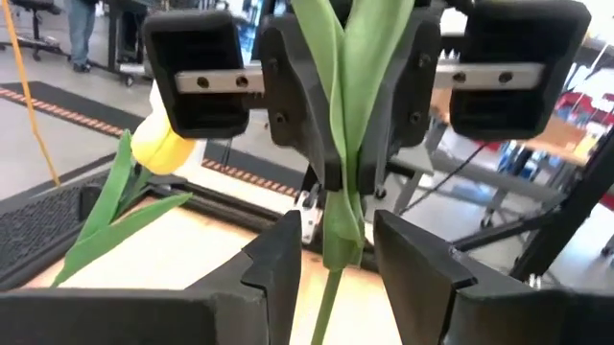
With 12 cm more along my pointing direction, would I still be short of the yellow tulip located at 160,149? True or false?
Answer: false
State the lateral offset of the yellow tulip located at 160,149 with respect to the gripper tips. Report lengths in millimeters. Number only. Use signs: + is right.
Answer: -93
